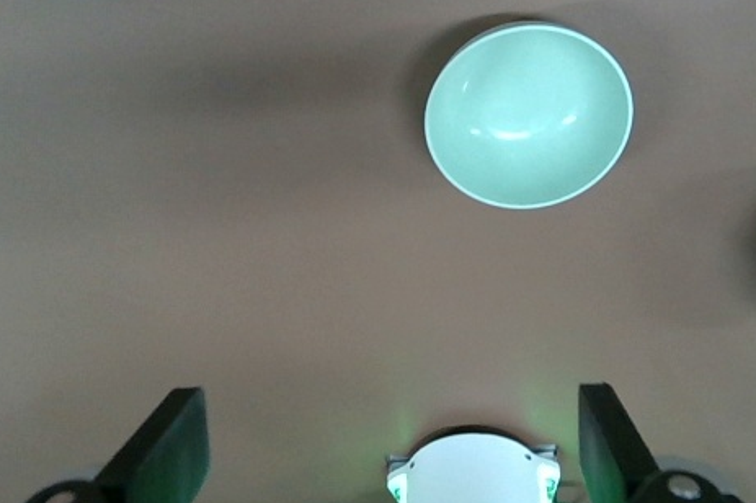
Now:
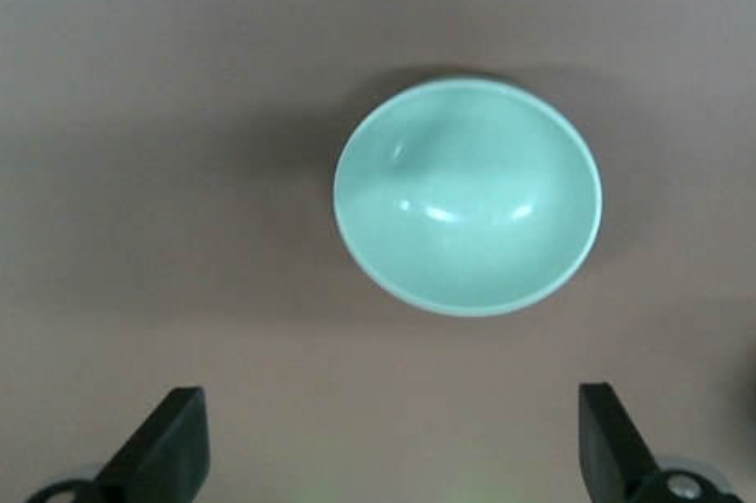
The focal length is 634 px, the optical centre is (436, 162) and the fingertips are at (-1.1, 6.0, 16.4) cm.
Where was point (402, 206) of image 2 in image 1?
[474, 132]
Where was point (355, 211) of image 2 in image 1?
[441, 142]
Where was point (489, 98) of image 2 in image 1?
[536, 36]
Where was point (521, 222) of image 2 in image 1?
[567, 131]
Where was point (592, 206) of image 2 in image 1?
[625, 113]
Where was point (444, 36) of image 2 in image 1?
out of view
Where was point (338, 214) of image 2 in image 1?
[430, 147]
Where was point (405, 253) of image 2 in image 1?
[480, 169]
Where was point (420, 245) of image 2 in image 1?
[491, 161]
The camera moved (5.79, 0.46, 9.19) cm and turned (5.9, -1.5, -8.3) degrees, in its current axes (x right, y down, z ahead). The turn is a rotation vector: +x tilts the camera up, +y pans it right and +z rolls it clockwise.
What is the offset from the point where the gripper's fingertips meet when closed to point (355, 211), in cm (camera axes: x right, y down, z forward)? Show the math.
Match in image 1: (441, 142)
Lens distortion: small
Without the rotation = (441, 142) rotated by (-5.9, 1.5, 8.3) degrees = (456, 209)
Shift in x = 456 - 355 = 101 px
Pixels from centre = 456 - 436 = 20 px
Depth = (focal length * move right - pixels from centre * move ahead) / shift = (634 * 5.79 - 20 * 9.19) / 101 = (3670.86 - 183.8) / 101 = 3487.06 / 101 = 34.5 cm
Right of the camera = (x - centre x) * depth / focal length = (355 - 436) * 34.5 / 634 = -4.4 cm
Down from the camera = (y - centre y) * depth / focal length = (211 - 162) * 34.5 / 634 = 2.7 cm
From the fingertips = (right, down, depth) - fingertips = (-4.4, 2.7, 34.5) - (-1.1, 6.0, 16.4) = (-3.3, -3.3, 18.1) cm
Between the fingers? no
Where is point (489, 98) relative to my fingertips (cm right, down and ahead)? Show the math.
Match in image 1: (536, 36)
Lens distortion: small
Without the rotation = (536, 36) rotated by (-5.9, 1.5, 8.3) degrees = (564, 119)
Shift in x = 564 - 489 = 75 px
Pixels from centre = 564 - 436 = 128 px
Depth = (focal length * move right - pixels from centre * move ahead) / shift = (634 * 5.79 - 128 * 9.19) / 75 = (3670.86 - 1176.32) / 75 = 2494.54 / 75 = 33.3 cm
Right of the camera = (x - centre x) * depth / focal length = (489 - 436) * 33.3 / 634 = 2.8 cm
Down from the camera = (y - centre y) * depth / focal length = (98 - 162) * 33.3 / 634 = -3.4 cm
From the fingertips = (right, down, depth) - fingertips = (2.8, -3.4, 33.3) - (-1.1, 6.0, 16.4) = (3.9, -9.4, 16.9) cm
Between the fingers? no
